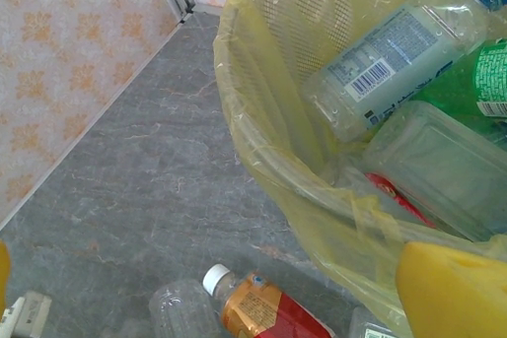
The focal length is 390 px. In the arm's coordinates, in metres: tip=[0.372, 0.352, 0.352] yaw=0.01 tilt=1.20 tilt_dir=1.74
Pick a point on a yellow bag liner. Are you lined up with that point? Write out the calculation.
Yellow bag liner: pixel (278, 148)
Going straight down, the gripper lands: below the picture
Gap right in the picture ≈ 0.015 m
Gap up in the picture ≈ 0.062 m
Picture right, in the arm's axes = (cos(yaw), sin(yaw)) = (cos(0.01), sin(0.01)) = (1.000, 0.010)
Picture up, in the arm's axes = (-sin(yaw), cos(yaw)) = (-0.010, 1.000)
Move = gap right × picture right + gap up × picture up = 0.015 × (1.000, 0.010) + 0.062 × (-0.010, 1.000) = (0.014, 0.062) m
Target = tip + move = (0.372, 0.352) + (0.014, 0.062) = (0.386, 0.414) m
Distance to move = √(0.014² + 0.062²) = 0.064 m
Lined up (within 0.02 m)? 0.064 ≥ 0.02, so no
